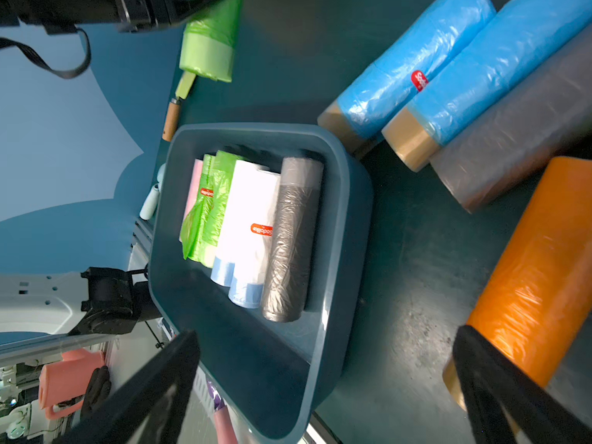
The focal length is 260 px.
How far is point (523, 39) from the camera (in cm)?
15.5
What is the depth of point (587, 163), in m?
0.13
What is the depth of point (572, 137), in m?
0.14
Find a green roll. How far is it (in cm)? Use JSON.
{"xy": [193, 225], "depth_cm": 37.4}
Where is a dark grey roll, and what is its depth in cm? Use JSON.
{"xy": [565, 115], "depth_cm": 14.0}
